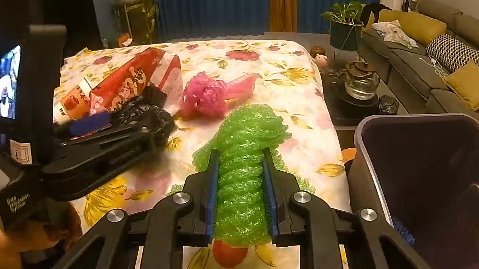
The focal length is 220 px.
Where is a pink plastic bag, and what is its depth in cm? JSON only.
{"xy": [206, 95], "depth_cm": 27.2}
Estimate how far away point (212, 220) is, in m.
0.070
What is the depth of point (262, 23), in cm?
285.6
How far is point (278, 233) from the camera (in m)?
0.064
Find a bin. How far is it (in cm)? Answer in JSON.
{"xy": [419, 166], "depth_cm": 20.8}
